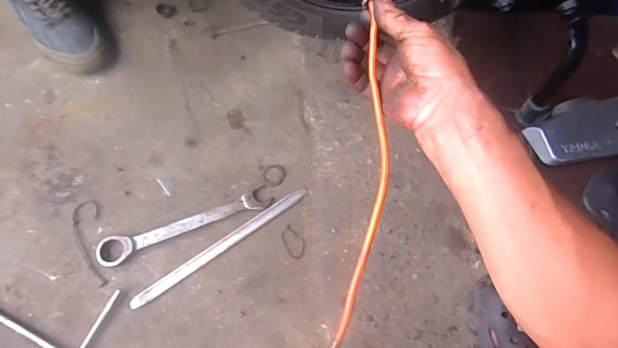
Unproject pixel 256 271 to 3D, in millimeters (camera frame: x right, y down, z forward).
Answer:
(-78, 144, 518)

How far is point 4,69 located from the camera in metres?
0.593

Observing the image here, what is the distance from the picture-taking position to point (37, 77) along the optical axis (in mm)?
591

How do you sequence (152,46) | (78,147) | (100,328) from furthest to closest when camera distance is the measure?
(152,46), (78,147), (100,328)

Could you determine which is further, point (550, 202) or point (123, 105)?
point (123, 105)

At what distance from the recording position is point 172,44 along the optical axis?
2.060 ft

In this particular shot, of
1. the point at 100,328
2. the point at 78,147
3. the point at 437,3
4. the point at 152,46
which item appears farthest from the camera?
the point at 152,46

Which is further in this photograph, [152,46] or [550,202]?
[152,46]

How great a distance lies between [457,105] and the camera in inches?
10.49

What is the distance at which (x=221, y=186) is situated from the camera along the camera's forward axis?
55.3cm

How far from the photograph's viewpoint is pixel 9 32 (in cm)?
61.2

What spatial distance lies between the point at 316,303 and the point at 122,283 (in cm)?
27.8

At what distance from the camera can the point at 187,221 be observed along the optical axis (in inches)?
20.68

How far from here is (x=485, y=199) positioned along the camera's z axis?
0.261 metres

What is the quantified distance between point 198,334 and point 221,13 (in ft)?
1.808

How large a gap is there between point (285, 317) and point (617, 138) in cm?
57.5

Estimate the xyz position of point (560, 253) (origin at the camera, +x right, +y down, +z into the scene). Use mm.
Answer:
(164, 52, 229)

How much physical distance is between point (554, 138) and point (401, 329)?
36.5 cm

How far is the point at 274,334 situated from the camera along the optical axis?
484 mm

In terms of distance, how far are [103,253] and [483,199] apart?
50.0 cm

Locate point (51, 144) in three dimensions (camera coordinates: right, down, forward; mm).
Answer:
(-413, -48, 562)

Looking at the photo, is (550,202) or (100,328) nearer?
(550,202)

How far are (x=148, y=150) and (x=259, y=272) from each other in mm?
265
